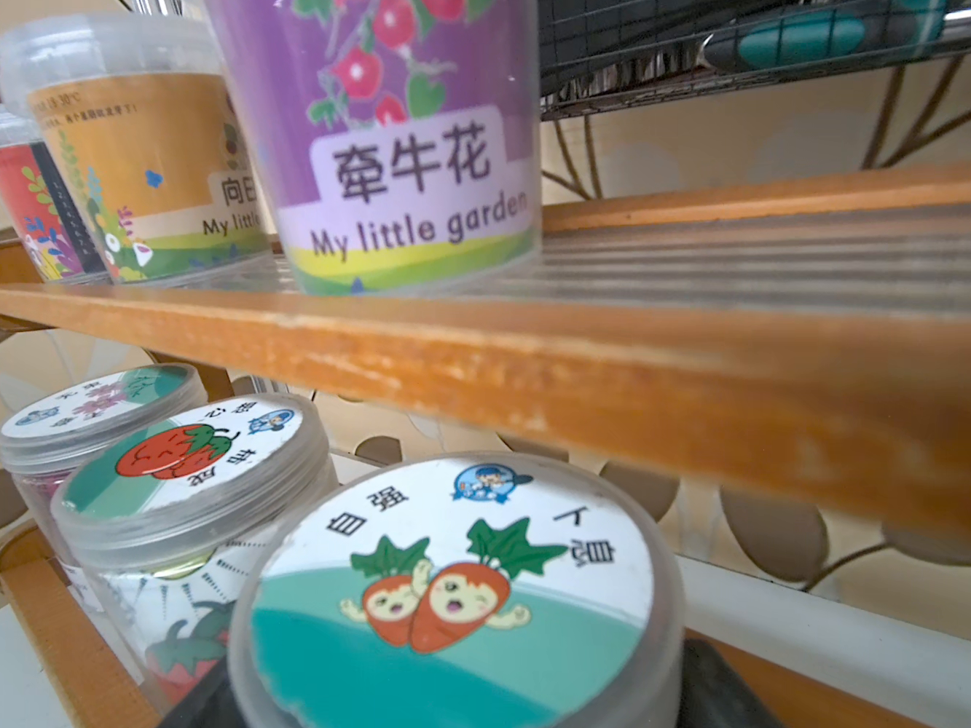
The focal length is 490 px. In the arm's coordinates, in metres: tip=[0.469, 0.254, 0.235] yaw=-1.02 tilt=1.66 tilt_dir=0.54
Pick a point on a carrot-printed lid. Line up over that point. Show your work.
Carrot-printed lid: pixel (452, 611)
Spot straight below the gripper: (459, 679)
Offset right in the picture ≈ 0.002 m
Offset up in the picture ≈ -0.007 m (measured parallel to the ground, though from here the point appears above the landing spot)
Picture right, in the arm's axes = (cos(yaw), sin(yaw)) = (cos(-1.02), sin(-1.02)) = (0.523, -0.852)
Picture up, in the arm's axes = (-sin(yaw), cos(yaw)) = (0.852, 0.523)
Move = offset right * picture right + offset up * picture up = 0.002 * (0.523, -0.852) + (-0.007) * (0.852, 0.523) = (-0.005, -0.005) m
Target = tip + move = (0.469, 0.254) + (-0.005, -0.005) = (0.464, 0.249) m
Length of the move = sqrt((-0.005)^2 + (-0.005)^2) = 0.007 m
Already lined up (within 0.02 m)? 0.007 < 0.02, so yes
